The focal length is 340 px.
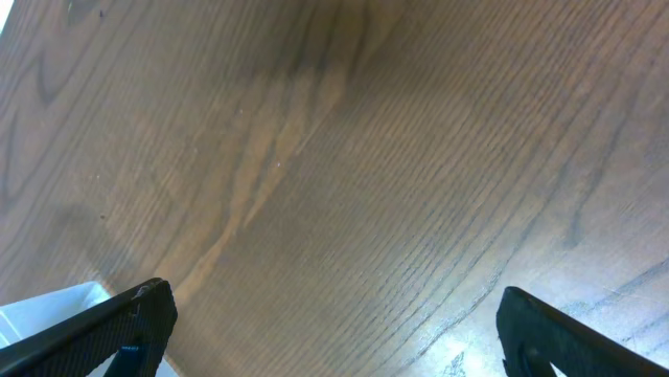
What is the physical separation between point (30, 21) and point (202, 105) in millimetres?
225

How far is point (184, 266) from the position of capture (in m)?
0.304

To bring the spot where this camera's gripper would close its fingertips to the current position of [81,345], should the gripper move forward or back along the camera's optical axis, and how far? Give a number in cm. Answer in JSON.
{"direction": "back", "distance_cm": 3.0}

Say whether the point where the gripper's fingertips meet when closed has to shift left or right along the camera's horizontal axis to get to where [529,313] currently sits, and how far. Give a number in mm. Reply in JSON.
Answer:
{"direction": "right", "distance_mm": 47}

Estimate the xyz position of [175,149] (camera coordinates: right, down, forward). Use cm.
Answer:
(-13.7, -3.3, 29.7)

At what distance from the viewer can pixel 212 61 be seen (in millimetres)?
278

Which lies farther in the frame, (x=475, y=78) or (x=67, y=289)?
(x=67, y=289)

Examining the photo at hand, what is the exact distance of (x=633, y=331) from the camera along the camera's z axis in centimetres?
20.2

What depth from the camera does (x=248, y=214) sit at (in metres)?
0.278

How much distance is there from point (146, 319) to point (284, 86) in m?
0.207

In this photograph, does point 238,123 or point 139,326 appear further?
point 238,123

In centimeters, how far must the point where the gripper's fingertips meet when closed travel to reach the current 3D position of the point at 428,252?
15.7

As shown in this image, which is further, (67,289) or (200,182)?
(67,289)

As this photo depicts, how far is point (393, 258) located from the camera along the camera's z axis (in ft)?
0.799

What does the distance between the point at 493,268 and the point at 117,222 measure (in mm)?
331

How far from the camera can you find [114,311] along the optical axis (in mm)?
76

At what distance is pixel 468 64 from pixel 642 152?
0.111 meters

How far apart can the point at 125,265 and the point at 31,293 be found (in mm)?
150

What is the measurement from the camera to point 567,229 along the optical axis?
0.208 metres

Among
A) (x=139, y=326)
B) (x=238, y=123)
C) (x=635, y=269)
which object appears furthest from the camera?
(x=238, y=123)

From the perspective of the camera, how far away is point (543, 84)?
206 millimetres

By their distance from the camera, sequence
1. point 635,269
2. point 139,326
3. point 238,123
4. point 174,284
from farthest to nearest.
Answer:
point 174,284 > point 238,123 > point 635,269 > point 139,326

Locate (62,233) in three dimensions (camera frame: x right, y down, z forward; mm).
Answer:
(-282, 48, 351)

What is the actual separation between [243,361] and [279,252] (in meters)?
0.107

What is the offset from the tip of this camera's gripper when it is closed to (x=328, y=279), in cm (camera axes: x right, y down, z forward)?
(-0.2, 3.6, 16.6)

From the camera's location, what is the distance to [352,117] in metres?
0.245

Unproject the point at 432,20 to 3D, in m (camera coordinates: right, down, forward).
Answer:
(0.067, -0.110, 0.223)
